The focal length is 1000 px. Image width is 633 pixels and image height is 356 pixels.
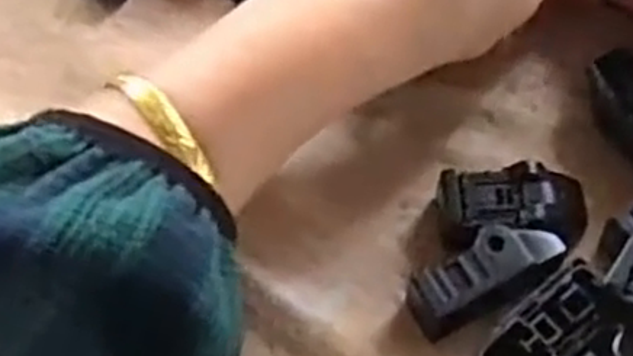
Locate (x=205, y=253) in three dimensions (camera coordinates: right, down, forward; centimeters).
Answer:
(-2.8, 1.9, 26.0)

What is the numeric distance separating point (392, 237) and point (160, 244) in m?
0.10

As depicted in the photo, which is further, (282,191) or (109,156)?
(282,191)

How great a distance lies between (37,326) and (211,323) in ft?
0.14

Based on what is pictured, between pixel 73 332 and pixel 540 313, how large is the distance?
13.1 centimetres

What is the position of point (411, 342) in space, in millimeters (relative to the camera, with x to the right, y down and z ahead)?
(29, 51, 309)

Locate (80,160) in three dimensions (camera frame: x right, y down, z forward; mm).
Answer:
(-61, -5, 270)

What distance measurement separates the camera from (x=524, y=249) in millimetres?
301

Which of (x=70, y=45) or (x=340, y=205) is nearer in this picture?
(x=340, y=205)

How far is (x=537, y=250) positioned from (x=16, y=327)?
5.84 inches

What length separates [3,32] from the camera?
37.8 cm

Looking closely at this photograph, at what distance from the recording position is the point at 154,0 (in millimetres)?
388

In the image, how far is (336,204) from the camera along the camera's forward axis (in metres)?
0.34

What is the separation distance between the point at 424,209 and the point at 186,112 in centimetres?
9.1

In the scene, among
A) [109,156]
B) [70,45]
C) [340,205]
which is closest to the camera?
[109,156]

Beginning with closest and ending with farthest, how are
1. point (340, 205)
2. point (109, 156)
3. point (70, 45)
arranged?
point (109, 156) → point (340, 205) → point (70, 45)

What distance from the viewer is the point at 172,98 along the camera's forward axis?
0.946ft

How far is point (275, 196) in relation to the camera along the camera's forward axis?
1.106ft

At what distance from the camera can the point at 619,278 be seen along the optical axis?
28.3 centimetres

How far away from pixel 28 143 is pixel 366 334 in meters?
0.11

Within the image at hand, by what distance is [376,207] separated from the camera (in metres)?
0.34

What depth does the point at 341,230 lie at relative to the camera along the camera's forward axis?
0.34m
